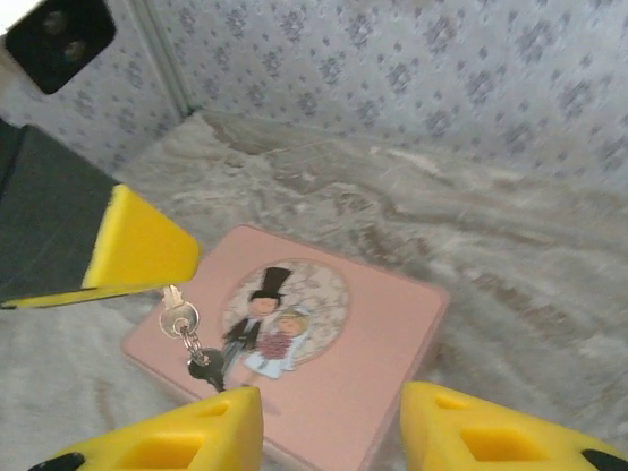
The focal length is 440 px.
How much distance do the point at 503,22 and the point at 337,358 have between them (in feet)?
1.434

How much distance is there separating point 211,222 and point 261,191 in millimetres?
87

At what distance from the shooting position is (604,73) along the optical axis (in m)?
0.488

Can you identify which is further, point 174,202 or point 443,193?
point 174,202

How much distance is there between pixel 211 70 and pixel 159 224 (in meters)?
0.766

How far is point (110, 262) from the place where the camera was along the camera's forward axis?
141mm

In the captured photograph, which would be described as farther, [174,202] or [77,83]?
[77,83]

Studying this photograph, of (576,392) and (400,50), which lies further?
(400,50)

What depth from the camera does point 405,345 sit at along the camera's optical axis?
0.344 m

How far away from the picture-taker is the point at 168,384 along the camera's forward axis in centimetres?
36.3

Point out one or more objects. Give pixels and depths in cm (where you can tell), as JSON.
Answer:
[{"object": "key", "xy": [171, 298]}, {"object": "pink box", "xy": [359, 351], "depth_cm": 34.8}, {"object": "dark fob", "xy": [205, 368]}, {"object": "marble table", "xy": [552, 249], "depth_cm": 49.2}, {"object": "ring", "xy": [179, 324]}]

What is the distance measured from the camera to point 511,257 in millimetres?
494

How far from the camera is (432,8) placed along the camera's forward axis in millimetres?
548

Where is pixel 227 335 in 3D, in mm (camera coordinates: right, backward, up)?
(-75, -383, -87)

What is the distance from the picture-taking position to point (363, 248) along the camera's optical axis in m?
0.546

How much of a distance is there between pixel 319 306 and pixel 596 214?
369mm

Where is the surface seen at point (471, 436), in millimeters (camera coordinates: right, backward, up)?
(25, -70, -33)

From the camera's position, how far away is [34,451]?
43.1 cm
